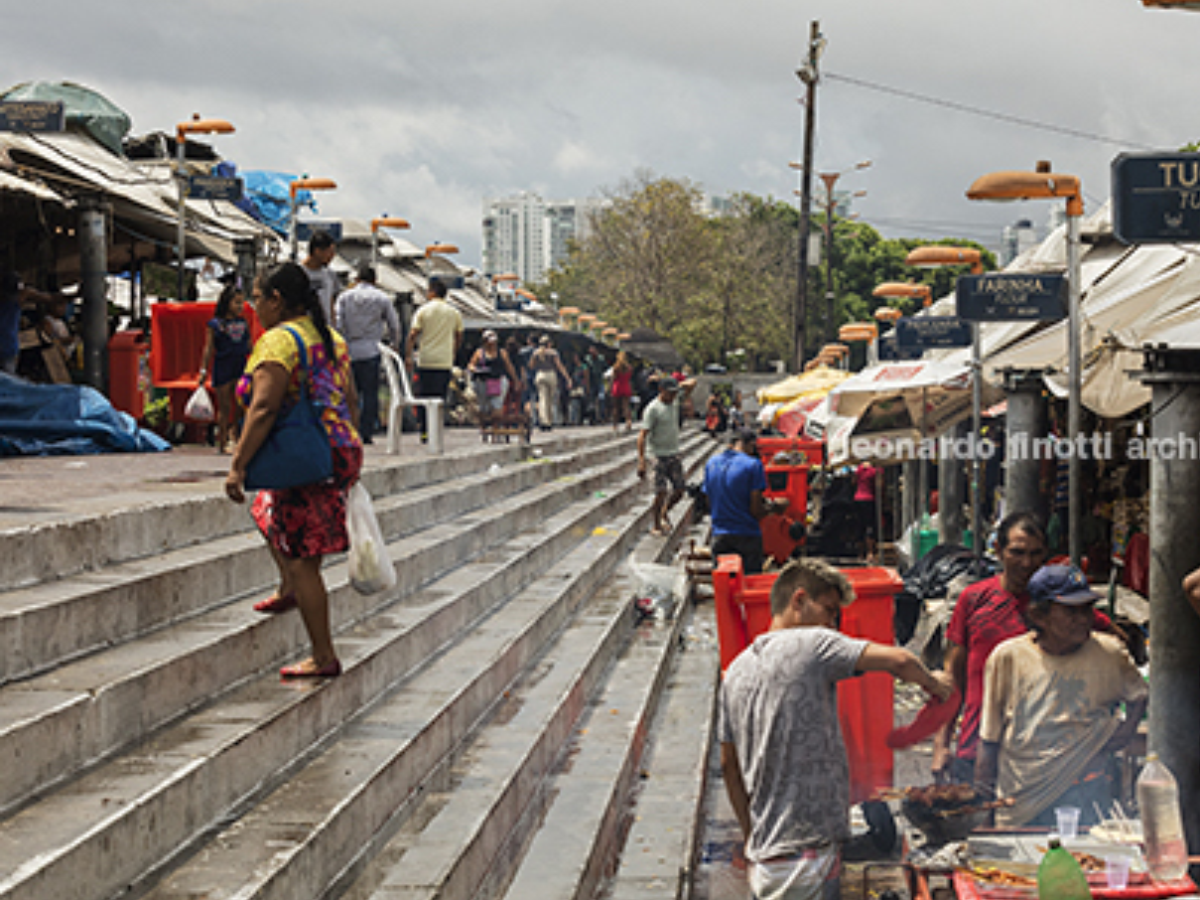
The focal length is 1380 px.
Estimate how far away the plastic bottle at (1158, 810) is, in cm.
417.2
